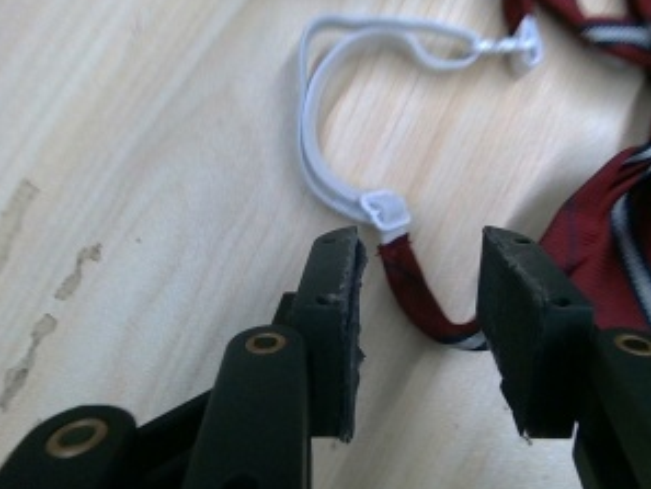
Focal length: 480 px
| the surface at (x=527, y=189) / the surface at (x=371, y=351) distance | 0.064 m |
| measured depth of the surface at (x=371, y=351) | 0.130 m |
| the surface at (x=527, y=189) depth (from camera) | 0.130 m |
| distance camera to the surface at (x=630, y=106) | 0.129 m |
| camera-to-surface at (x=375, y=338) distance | 0.131 m |
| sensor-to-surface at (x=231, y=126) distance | 0.140 m |
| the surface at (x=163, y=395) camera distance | 0.135 m |
